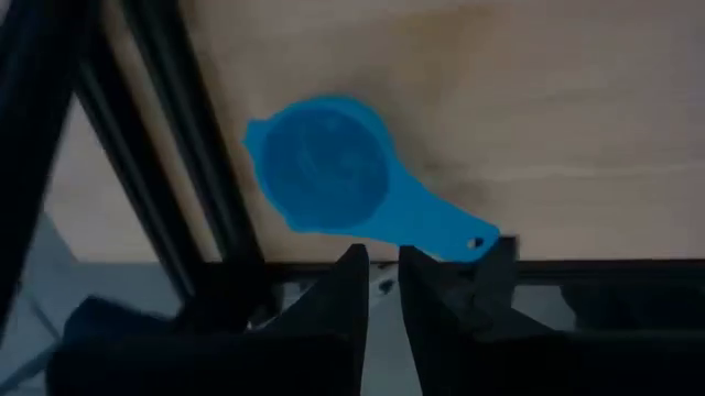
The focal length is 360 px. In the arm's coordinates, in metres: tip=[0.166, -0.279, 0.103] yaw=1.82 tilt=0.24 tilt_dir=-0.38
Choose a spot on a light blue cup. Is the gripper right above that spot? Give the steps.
Light blue cup: at (342, 188)
Going straight down, the gripper lands at: (398, 157)
Offset right in the image ≈ -0.029 m
Offset up in the image ≈ -0.020 m
Image right, in the arm's axes = (cos(yaw), sin(yaw)) = (cos(1.82), sin(1.82)) = (-0.247, 0.969)
Image up, in the arm's axes = (-sin(yaw), cos(yaw)) = (-0.969, -0.247)
Move = offset right · image right + offset up · image up = -0.029 · (-0.247, 0.969) + (-0.020) · (-0.969, -0.247) = (0.027, -0.023) m
Goal = tip + move = (0.166, -0.279) + (0.027, -0.023) = (0.193, -0.302) m
Length of the move = √(0.027² + (-0.023)²) = 0.035 m
Lined up (within 0.02 m)? 0.035 ≥ 0.02, so no
